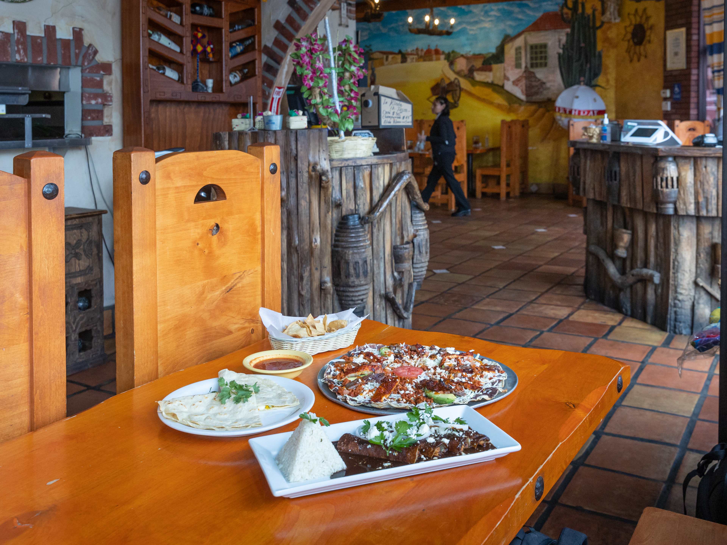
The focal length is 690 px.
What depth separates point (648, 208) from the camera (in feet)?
13.3

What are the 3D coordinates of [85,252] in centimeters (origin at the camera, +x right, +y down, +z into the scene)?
(-143, -10, 352)

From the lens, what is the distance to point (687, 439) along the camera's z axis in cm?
270

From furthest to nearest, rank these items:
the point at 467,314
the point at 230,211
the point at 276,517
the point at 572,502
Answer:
1. the point at 467,314
2. the point at 572,502
3. the point at 230,211
4. the point at 276,517

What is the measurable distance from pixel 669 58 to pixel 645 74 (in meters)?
0.69

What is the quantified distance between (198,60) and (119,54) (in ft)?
2.71

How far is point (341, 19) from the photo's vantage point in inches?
274

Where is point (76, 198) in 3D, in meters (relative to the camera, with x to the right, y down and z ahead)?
(-1.61, -0.41, 3.84)

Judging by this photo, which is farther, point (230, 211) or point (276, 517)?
point (230, 211)

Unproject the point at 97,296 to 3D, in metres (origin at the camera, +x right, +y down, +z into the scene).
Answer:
(-1.39, 0.12, 3.58)

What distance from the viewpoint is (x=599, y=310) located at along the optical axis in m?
4.60

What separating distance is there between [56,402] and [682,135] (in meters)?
7.34

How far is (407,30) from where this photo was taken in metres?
12.6

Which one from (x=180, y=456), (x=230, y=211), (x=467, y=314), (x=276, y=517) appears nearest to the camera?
(x=276, y=517)

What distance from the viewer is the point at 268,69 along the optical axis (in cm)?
547

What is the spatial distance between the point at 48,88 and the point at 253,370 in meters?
3.04

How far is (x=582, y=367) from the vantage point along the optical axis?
1.36 metres

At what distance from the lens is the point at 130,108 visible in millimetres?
4047

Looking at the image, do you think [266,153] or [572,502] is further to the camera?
[572,502]

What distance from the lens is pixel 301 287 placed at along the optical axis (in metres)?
3.16

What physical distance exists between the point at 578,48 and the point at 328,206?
9.23 m

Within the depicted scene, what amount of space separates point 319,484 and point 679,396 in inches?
107

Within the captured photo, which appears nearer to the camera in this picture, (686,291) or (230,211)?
(230,211)
